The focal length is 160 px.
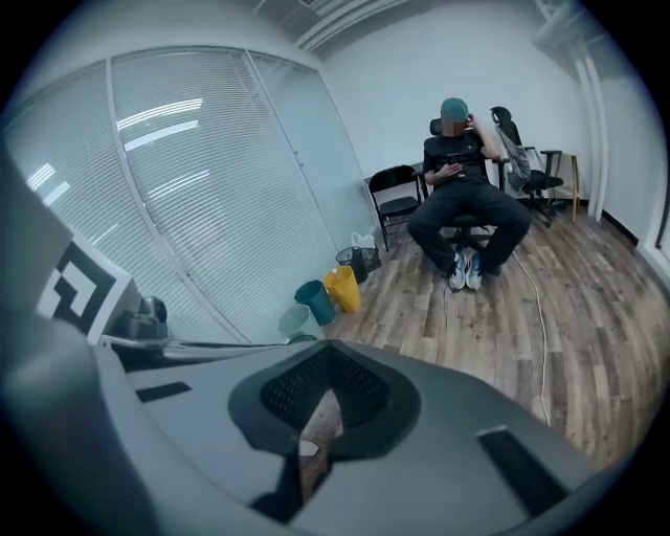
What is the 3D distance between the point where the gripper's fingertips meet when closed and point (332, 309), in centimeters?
101.8

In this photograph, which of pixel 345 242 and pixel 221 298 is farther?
pixel 345 242

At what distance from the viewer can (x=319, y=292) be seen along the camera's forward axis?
958mm

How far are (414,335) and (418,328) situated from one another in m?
0.053

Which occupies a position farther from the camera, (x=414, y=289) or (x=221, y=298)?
(x=414, y=289)

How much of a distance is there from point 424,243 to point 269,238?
3.067ft

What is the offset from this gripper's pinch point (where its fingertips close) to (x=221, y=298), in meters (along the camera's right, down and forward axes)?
(-0.601, 0.123, 0.607)

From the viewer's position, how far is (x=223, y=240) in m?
0.723

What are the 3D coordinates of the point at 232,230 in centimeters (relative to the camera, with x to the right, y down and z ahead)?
(-56.6, -19.0, 75.9)

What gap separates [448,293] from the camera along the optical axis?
87.0 centimetres

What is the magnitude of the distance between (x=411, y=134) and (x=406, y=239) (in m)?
1.171

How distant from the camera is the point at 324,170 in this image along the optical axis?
129.5 centimetres

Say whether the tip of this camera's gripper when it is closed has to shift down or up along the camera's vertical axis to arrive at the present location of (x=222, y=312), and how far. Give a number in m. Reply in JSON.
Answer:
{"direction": "down", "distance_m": 0.198}

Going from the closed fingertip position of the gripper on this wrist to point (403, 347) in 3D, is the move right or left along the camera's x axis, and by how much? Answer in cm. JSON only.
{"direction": "right", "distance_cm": 36.0}

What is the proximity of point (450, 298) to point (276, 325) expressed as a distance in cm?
112.4

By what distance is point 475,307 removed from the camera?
0.710 metres

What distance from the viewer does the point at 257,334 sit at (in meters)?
0.860

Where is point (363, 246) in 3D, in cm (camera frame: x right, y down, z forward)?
(24.2, -16.9, 138.1)

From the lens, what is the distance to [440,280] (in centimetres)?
98.4

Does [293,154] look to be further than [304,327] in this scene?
Yes

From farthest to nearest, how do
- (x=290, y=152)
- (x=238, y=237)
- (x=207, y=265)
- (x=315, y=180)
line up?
1. (x=315, y=180)
2. (x=290, y=152)
3. (x=238, y=237)
4. (x=207, y=265)

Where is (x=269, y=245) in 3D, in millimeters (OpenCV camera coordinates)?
(-419, -125, 936)

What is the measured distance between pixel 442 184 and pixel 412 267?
654mm

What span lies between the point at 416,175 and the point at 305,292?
43.85 inches

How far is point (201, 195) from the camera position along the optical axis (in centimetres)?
61.4

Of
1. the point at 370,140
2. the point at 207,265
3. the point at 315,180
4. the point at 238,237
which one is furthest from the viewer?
the point at 370,140

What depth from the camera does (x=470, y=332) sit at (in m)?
0.626
